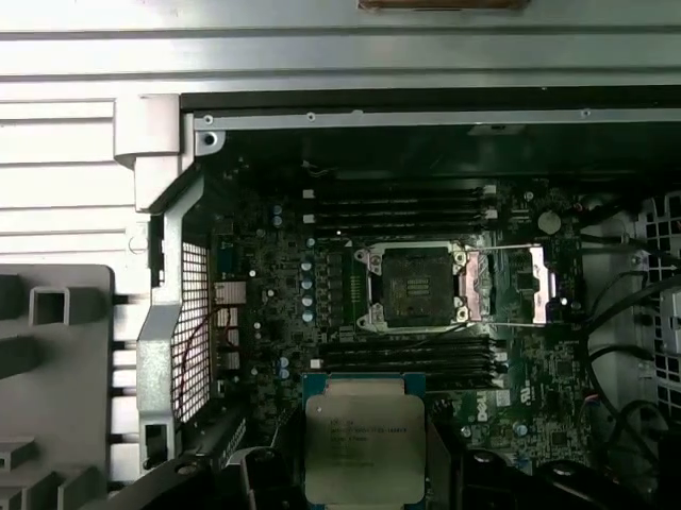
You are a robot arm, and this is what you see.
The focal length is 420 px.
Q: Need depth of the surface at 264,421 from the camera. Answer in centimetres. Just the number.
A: 34.4
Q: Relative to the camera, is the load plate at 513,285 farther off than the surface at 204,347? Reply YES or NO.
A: YES.
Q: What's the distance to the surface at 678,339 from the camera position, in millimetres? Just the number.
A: 272
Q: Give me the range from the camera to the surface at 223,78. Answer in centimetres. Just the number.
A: 37.5
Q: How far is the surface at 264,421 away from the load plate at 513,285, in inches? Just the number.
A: 9.3
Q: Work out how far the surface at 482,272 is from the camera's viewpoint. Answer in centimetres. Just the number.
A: 35.5
